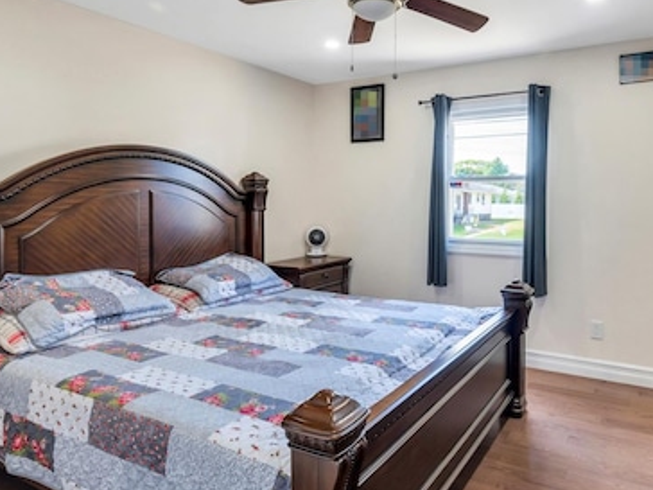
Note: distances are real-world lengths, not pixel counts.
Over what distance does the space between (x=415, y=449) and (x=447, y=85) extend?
3.08 meters

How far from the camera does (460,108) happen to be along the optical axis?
12.7ft

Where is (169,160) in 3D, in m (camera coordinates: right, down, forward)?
(-1.08, -0.62, 3.55)

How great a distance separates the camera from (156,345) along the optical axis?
2.50 m

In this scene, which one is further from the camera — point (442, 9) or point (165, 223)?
point (165, 223)

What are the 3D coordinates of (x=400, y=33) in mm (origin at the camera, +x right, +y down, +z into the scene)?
(525, -1473, 3109)

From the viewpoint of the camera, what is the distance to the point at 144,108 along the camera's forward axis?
3467mm

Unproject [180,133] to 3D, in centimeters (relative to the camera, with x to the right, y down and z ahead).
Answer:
(-105, -85, 369)

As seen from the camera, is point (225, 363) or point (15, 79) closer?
point (225, 363)

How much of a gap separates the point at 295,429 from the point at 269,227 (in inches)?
127

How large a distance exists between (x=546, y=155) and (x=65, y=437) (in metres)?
3.30

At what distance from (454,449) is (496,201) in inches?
89.2

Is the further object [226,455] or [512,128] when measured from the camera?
[512,128]

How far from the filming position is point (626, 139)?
3095 millimetres

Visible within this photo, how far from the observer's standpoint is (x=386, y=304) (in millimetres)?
3174

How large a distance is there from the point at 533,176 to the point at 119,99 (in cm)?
298

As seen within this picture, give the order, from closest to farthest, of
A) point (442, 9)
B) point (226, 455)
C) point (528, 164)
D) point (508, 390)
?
point (226, 455), point (442, 9), point (508, 390), point (528, 164)

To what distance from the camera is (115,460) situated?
1843 mm

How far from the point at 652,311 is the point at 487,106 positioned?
6.66 feet

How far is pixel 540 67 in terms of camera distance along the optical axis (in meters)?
3.41

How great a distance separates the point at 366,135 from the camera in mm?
4446

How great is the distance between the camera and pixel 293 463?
4.40 ft

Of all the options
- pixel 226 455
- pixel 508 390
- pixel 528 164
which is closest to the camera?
pixel 226 455
